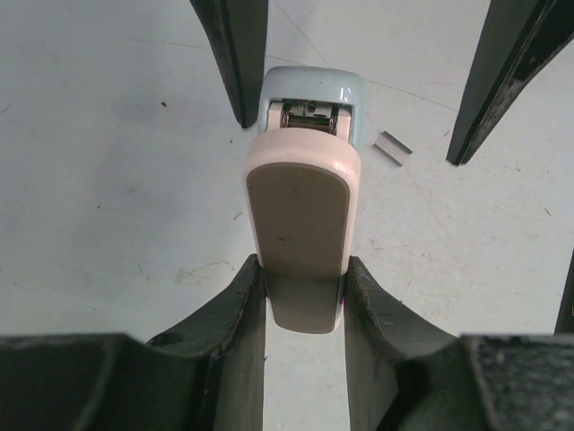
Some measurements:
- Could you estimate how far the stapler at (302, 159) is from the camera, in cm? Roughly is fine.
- 9 cm
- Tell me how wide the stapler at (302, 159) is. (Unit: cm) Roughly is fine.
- 3 cm
